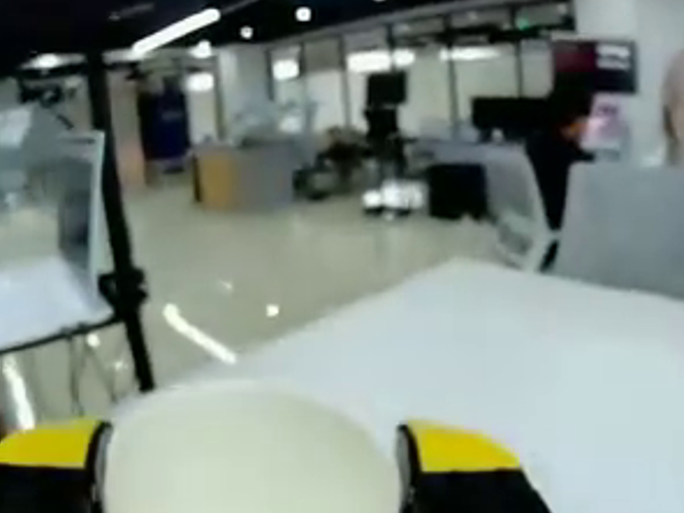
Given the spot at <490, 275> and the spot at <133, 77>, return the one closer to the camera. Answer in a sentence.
The nearer one is the spot at <490, 275>.
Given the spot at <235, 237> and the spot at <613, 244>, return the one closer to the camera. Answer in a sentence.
The nearer one is the spot at <613, 244>.
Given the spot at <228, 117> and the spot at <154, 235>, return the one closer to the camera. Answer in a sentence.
The nearer one is the spot at <154, 235>.
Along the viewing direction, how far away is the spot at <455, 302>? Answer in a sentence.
The depth is 1.00 m.
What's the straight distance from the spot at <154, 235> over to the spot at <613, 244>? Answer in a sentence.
The distance is about 4.60 m.
